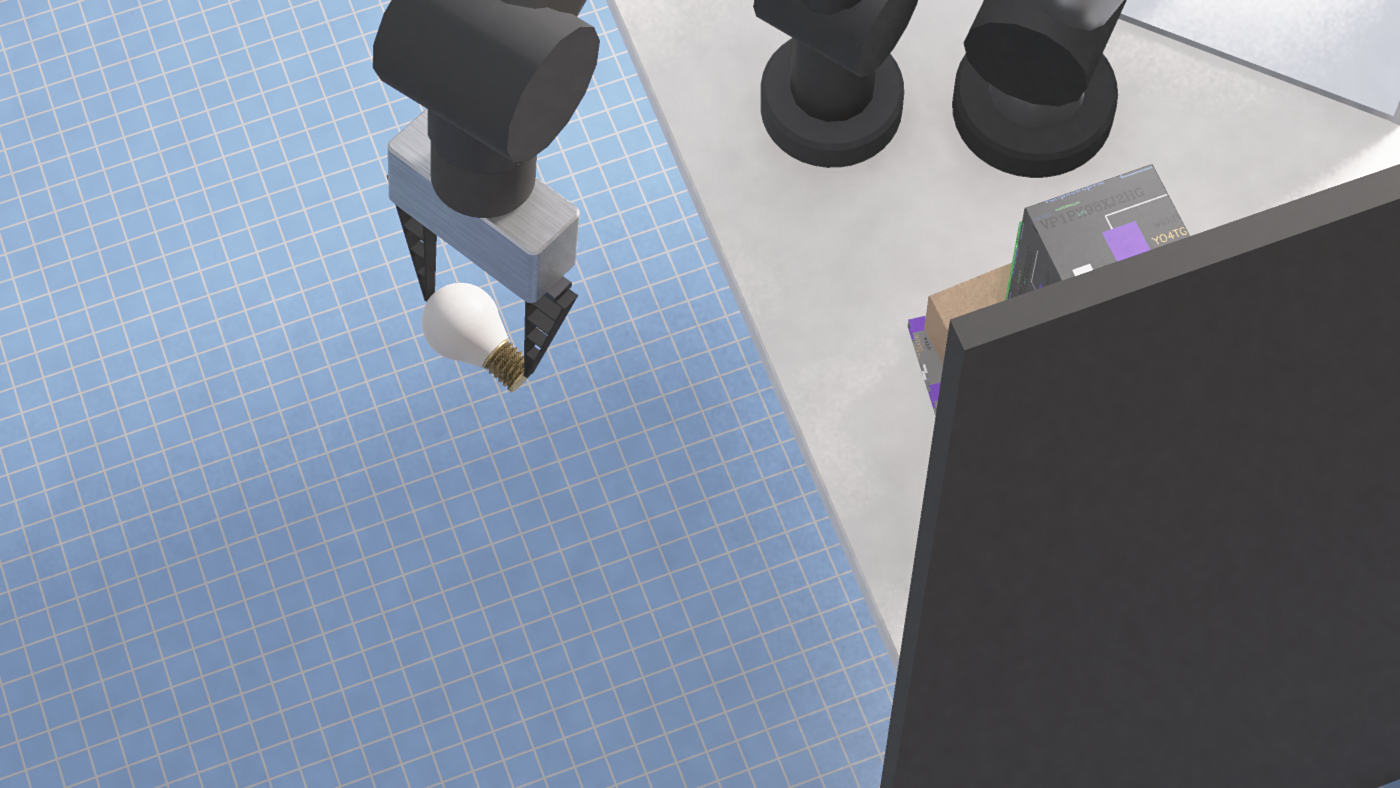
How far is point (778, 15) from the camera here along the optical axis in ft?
6.835

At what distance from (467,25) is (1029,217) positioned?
0.535m

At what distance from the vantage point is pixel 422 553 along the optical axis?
2.990 metres

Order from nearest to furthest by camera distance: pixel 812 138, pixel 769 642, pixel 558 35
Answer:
1. pixel 558 35
2. pixel 812 138
3. pixel 769 642

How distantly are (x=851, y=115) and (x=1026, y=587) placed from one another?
486 mm

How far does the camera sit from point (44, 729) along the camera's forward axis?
2909 millimetres

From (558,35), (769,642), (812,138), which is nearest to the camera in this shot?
(558,35)

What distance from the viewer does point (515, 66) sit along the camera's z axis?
151.5cm

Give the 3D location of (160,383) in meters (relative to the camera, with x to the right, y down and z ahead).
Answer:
(-0.602, -0.012, 3.083)

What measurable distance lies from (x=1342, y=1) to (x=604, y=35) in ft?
3.914

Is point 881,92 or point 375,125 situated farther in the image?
point 375,125

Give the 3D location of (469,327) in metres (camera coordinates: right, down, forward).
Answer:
(-0.151, -0.043, 1.807)

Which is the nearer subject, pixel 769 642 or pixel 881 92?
pixel 881 92

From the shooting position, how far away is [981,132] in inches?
86.30

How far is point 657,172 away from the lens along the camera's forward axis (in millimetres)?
3191

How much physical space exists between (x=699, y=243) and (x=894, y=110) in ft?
3.157

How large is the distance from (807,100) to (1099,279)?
711 mm

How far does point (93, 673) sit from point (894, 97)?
120.6cm

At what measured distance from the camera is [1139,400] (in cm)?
164.8

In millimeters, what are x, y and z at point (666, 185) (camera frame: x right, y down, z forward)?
(-39, -240, 3183)

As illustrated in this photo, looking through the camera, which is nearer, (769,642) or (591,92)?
(769,642)

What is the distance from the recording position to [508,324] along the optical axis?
3.109 meters

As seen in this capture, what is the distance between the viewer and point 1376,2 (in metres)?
2.271
